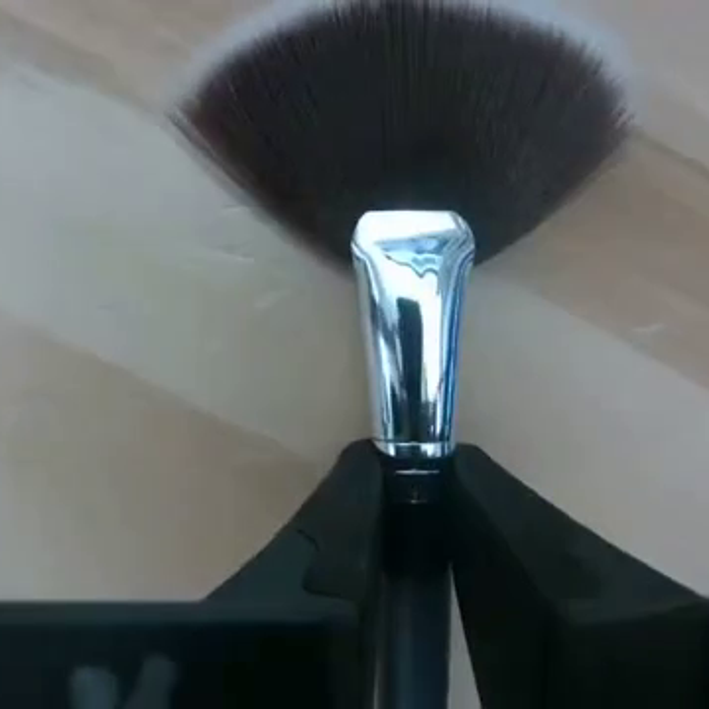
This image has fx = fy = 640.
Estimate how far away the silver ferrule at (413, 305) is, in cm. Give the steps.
Real span ~ 3.5 cm
Opposite edges: (413, 211), (413, 459)
Span in pixels = 459 - 211 = 248 px
Depth = focal length * real span / span in pixels = 640 * 3.5 / 248 = 9.0 cm
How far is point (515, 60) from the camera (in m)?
0.093
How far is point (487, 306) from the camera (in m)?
0.104
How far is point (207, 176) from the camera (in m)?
0.099
